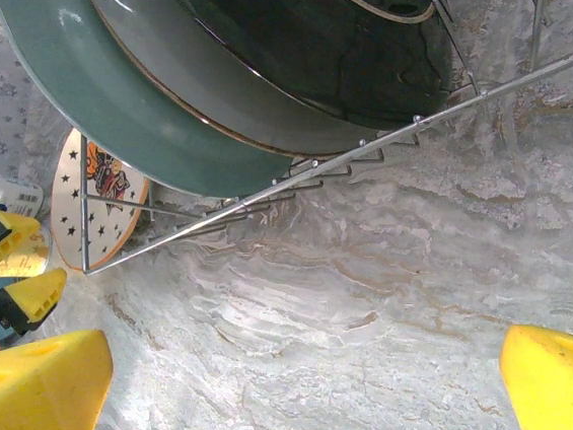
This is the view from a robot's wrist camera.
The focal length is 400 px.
Question: Relative to the gripper's current aim, how far over and up or down is the teal plate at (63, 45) in centimetres? Use a full sentence.
Answer: To face the teal plate head-on, the hand should translate 11.7 centimeters to the left and 5.7 centimeters up.

Question: Under 26 centimeters from my fingertips to the dish rack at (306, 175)?
Answer: Yes.

Question: How far forward along the approach axis does the teal plate sit relative to the gripper's fingertips in centimetres? Use a full sentence.
Answer: For the fingertips to be even with the teal plate, the arm must advance 13.6 centimeters.

